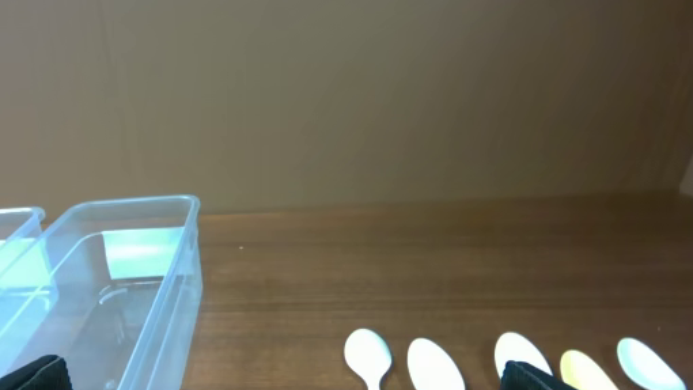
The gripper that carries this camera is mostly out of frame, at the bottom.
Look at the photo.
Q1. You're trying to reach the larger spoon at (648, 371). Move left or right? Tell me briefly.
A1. Right!

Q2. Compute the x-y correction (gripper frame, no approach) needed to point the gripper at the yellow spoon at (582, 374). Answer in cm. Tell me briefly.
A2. It's 21.3 centimeters to the right and 16.0 centimeters down.

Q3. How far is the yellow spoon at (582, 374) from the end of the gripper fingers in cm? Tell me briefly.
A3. The yellow spoon at (582, 374) is 31.5 centimeters away.

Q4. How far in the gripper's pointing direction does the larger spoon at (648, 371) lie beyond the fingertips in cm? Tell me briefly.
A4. Approximately 16.9 centimeters.

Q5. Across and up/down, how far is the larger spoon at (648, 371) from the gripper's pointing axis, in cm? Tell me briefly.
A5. Go 26.1 centimeters to the right and 15.9 centimeters down.

